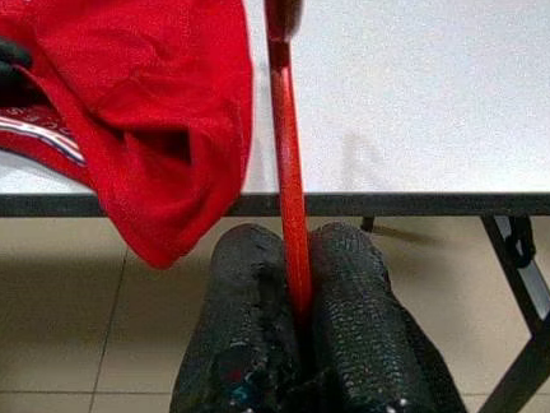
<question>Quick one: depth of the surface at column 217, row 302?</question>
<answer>It's about 2.7 in away.</answer>
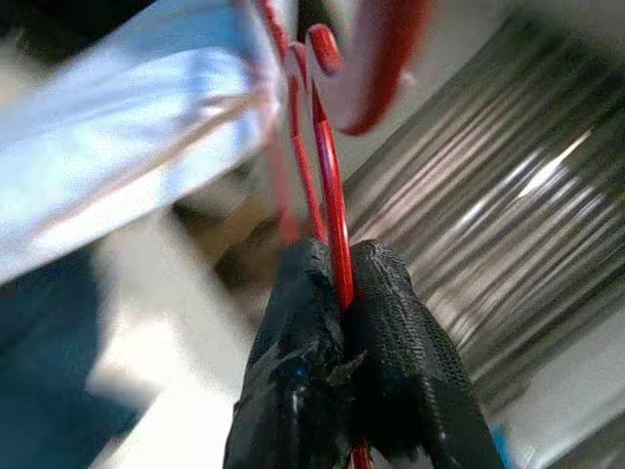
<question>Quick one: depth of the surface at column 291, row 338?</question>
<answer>It's about 2.4 in away.</answer>
